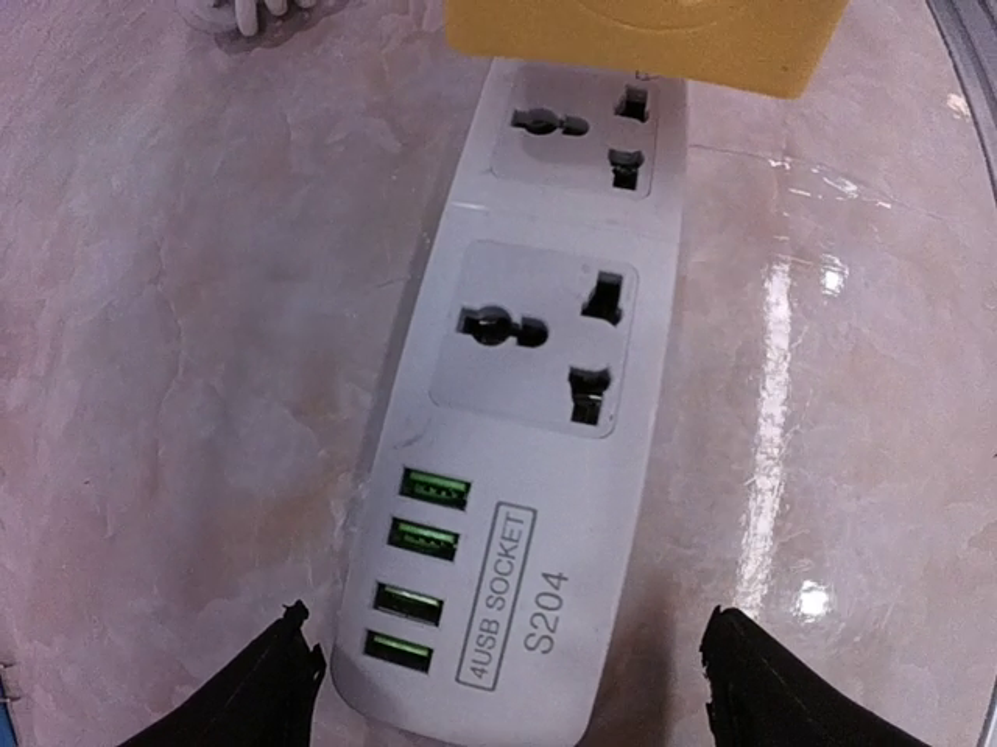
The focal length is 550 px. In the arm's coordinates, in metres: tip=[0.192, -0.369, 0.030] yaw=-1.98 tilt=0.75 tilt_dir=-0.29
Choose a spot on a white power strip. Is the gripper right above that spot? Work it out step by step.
White power strip: pixel (500, 517)
Where the gripper would land: (506, 646)
Offset right in the picture ≈ 0.000 m
Offset up in the picture ≈ 0.025 m
Picture right, in the arm's axes = (cos(yaw), sin(yaw)) = (cos(-1.98), sin(-1.98)) = (-0.398, -0.917)
Picture up, in the arm's axes = (-sin(yaw), cos(yaw)) = (0.917, -0.398)
Move = offset right * picture right + offset up * picture up = 0.000 * (-0.398, -0.917) + 0.025 * (0.917, -0.398) = (0.023, -0.010) m
New position = tip + move = (0.192, -0.369) + (0.023, -0.010) = (0.215, -0.379) m
Length of the move = sqrt(0.023^2 + (-0.010)^2) = 0.025 m
Lined up (within 0.02 m)? 0.025 >= 0.02, so no
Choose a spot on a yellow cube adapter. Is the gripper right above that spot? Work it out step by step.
Yellow cube adapter: pixel (753, 45)
Where the gripper would land: (506, 646)
Offset right in the picture ≈ 0.044 m
Offset up in the picture ≈ 0.085 m
Picture right, in the arm's axes = (cos(yaw), sin(yaw)) = (cos(-1.98), sin(-1.98)) = (-0.398, -0.917)
Picture up, in the arm's axes = (-sin(yaw), cos(yaw)) = (0.917, -0.398)
Move = offset right * picture right + offset up * picture up = 0.044 * (-0.398, -0.917) + 0.085 * (0.917, -0.398) = (0.060, -0.074) m
New position = tip + move = (0.192, -0.369) + (0.060, -0.074) = (0.252, -0.443) m
Length of the move = sqrt(0.060^2 + (-0.074)^2) = 0.095 m
Lined up (within 0.02 m)? 0.095 >= 0.02, so no
